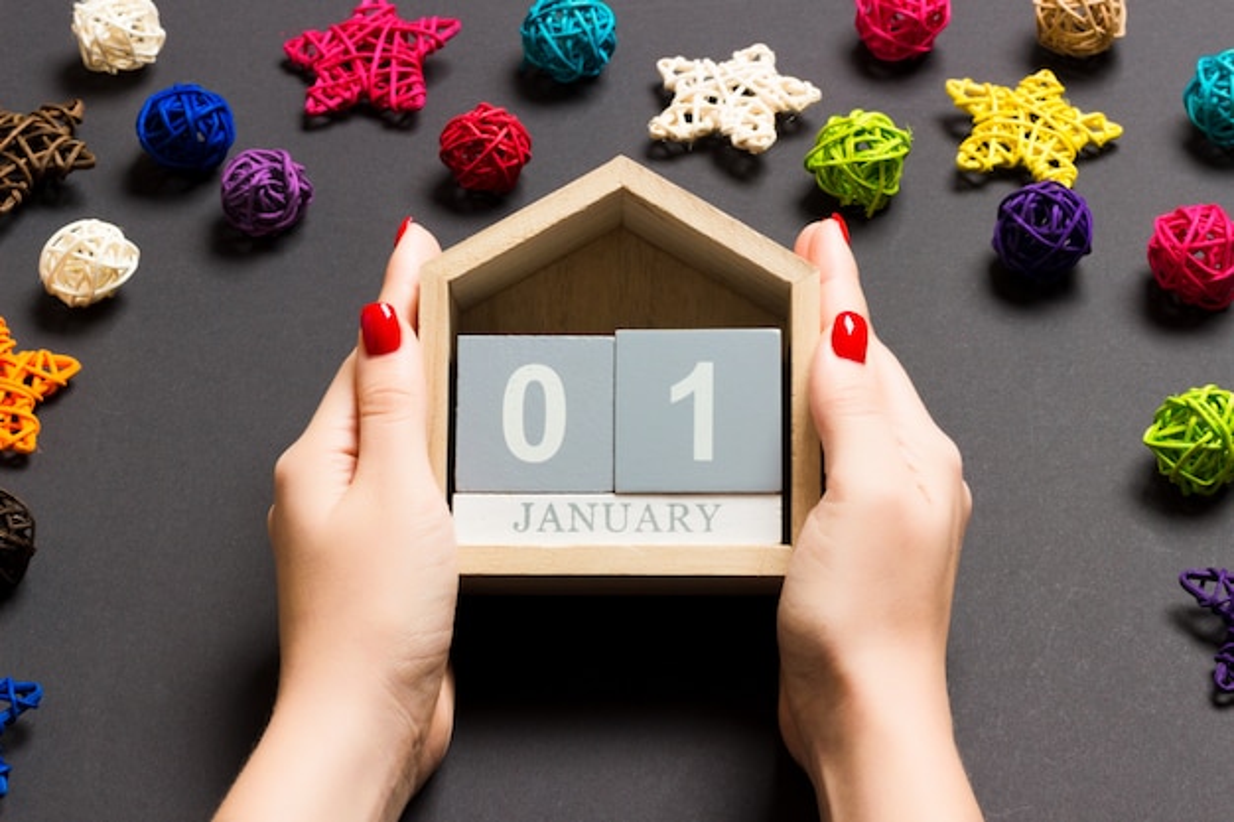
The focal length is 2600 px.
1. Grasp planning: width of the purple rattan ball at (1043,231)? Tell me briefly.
1.3 inches wide.
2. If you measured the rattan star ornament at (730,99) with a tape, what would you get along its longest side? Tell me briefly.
I make the rattan star ornament at (730,99) about 2.4 inches.
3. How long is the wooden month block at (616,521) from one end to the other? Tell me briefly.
Best guess, 3.8 inches.
